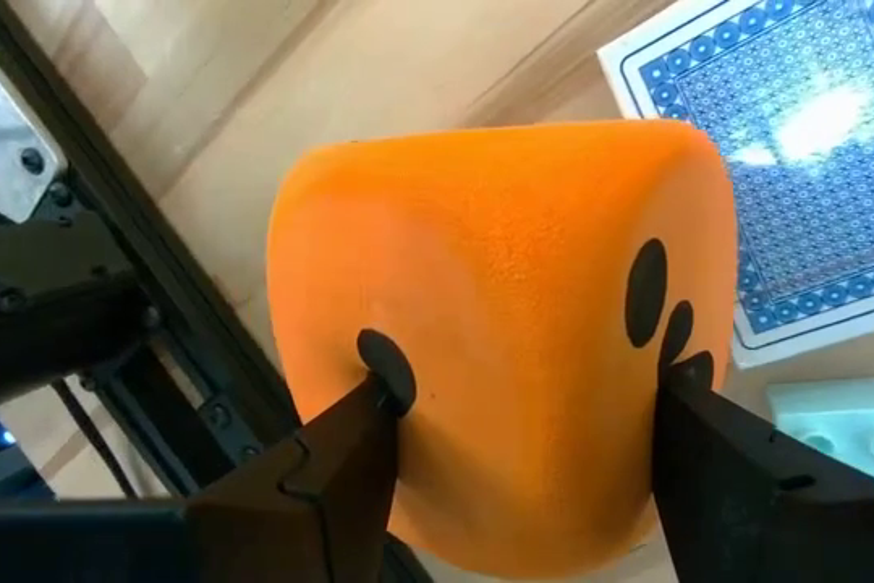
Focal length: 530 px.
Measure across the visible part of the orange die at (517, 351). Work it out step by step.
Real size ≈ 9.5 cm
Endpoints: (282, 364), (731, 341)
Size in the image = √((731 - 282)² + (364 - 341)²) = 450 px
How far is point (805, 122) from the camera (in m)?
0.12
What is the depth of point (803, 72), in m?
0.12
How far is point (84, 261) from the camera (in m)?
0.17
